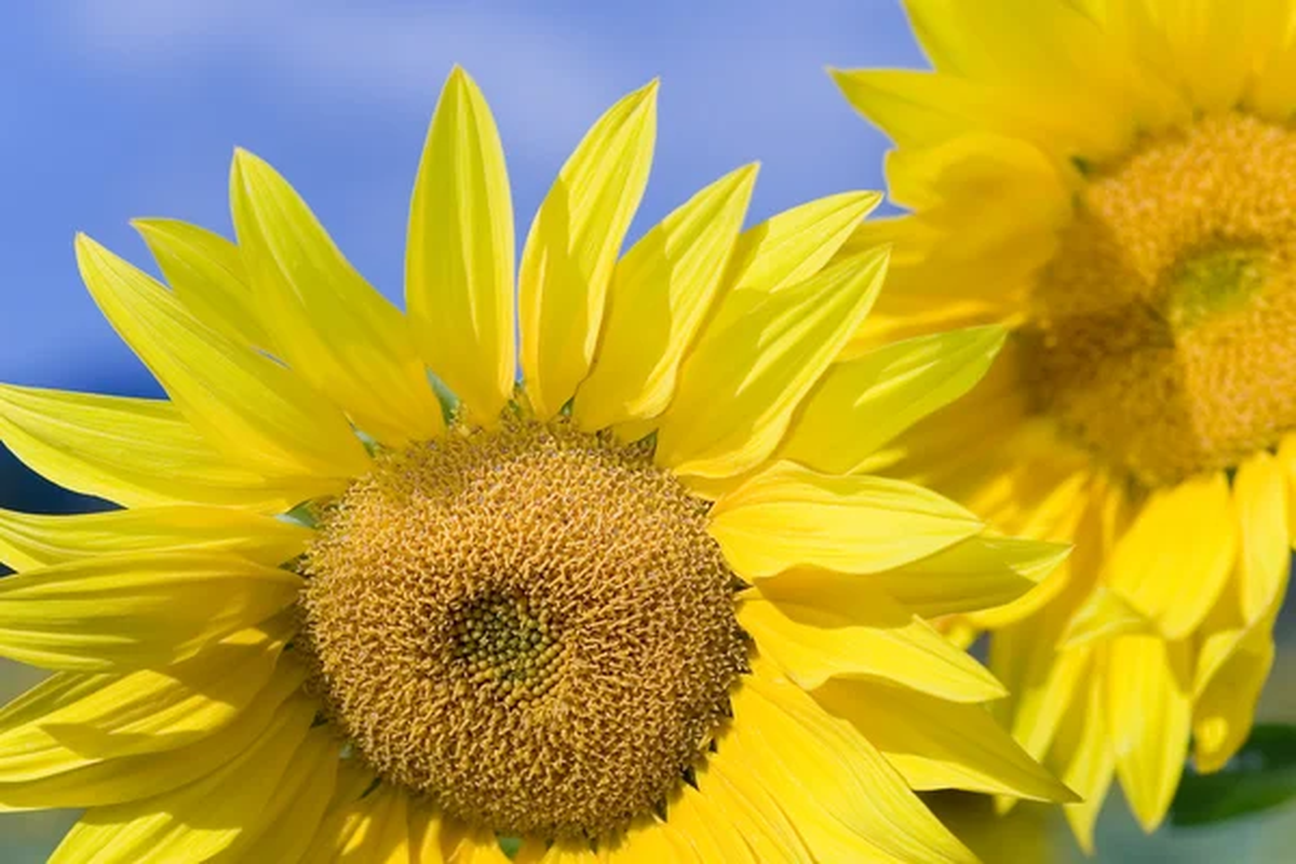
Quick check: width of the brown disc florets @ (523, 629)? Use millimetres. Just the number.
94
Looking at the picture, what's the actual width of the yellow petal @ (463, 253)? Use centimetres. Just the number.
2.1
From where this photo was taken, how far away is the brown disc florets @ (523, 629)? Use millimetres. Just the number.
510
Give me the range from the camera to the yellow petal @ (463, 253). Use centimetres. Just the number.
48.8
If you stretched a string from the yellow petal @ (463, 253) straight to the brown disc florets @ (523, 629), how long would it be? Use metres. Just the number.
0.082
